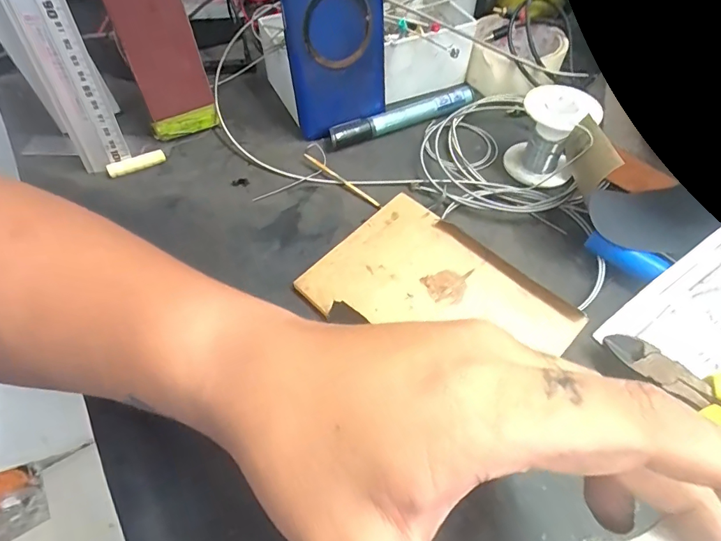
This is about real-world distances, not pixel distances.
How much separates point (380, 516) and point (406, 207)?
21.9 cm

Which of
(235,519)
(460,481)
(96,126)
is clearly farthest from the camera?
(96,126)

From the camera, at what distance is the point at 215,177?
34.2 cm

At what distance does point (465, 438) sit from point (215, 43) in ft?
1.60

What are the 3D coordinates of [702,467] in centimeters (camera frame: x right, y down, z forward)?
(8.2, 4.7, 10.2)

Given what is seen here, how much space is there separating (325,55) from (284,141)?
80 mm

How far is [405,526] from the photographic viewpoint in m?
0.12

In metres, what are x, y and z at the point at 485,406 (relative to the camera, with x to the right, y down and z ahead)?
(0.032, 0.035, 0.110)

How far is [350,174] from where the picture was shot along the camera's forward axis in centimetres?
34.9

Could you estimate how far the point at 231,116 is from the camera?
1.264ft

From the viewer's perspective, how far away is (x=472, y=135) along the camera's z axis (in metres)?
0.38

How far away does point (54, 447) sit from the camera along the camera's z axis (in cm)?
87.4

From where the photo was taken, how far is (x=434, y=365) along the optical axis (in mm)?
122

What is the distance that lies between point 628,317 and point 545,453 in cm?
19.6

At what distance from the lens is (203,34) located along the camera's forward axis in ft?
1.46

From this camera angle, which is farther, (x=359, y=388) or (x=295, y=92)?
(x=295, y=92)

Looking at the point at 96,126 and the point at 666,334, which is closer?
the point at 666,334

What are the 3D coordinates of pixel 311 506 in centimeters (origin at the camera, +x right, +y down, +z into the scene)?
(-1.4, 6.8, 12.2)

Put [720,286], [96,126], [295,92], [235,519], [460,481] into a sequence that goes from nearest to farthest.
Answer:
[460,481], [235,519], [720,286], [96,126], [295,92]

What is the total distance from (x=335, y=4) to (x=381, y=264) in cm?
19.8

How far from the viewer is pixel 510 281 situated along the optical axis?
0.27m

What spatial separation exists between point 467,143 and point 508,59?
9.4cm

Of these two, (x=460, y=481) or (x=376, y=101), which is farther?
(x=376, y=101)
